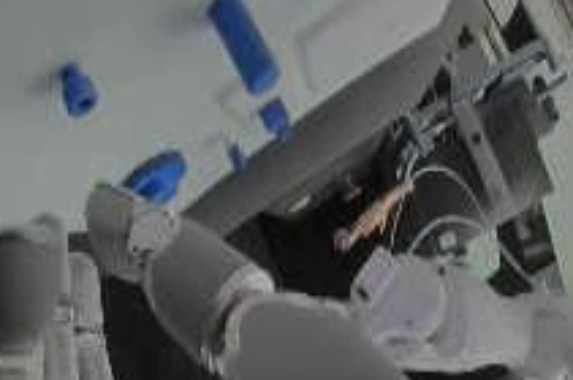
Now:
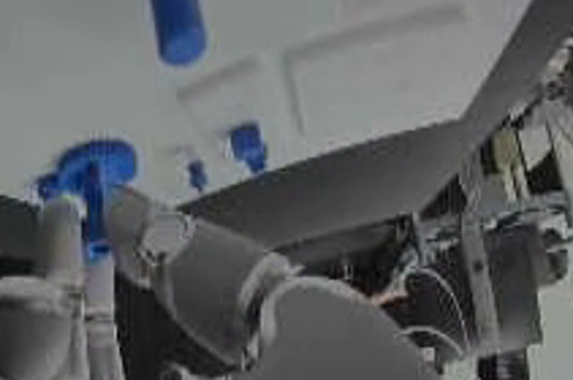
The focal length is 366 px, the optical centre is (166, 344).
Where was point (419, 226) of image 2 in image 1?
[413, 121]
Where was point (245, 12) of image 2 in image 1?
[270, 20]
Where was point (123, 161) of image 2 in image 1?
[174, 167]
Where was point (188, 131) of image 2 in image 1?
[225, 123]
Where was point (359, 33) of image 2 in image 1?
[354, 2]
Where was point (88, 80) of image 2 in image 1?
[152, 111]
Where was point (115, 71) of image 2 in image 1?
[173, 98]
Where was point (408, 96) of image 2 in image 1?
[394, 29]
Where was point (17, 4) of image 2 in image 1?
[107, 70]
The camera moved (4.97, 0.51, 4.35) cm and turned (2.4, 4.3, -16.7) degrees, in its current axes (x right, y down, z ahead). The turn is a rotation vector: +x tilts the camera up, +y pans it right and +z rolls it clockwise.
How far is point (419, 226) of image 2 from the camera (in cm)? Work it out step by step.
Same point in image 1: (413, 121)
Lens distortion: too large to triangulate
Depth ≈ 102.3 cm
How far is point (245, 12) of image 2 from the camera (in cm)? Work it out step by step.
Same point in image 1: (270, 20)
Lens distortion: too large to triangulate
Depth ≈ 14.6 cm
